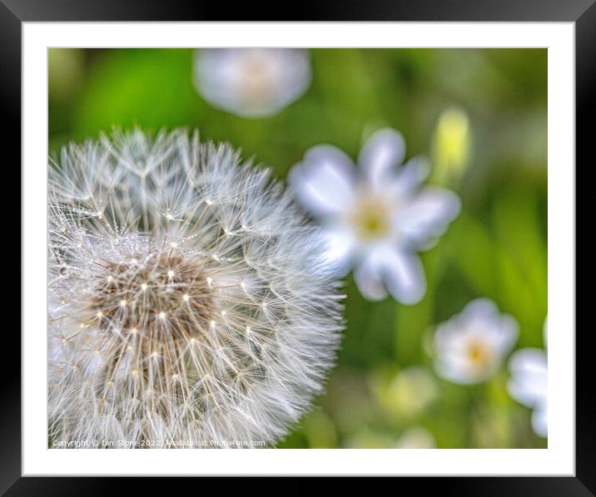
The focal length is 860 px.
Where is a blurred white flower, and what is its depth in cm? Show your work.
Pixel: (374, 212)
Endpoints: (331, 145), (424, 292)
Size in the image = √((424 - 331)² + (292 - 145)²) = 174 px
Physical size ≈ 2.4 cm
Depth = focal length · physical size / size in the image = 860 · 2.4 / 174 = 11.9 cm
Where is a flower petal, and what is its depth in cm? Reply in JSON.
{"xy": [324, 180], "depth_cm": 11.7}
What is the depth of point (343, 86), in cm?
11.8
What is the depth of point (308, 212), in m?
0.115
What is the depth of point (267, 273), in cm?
10.7
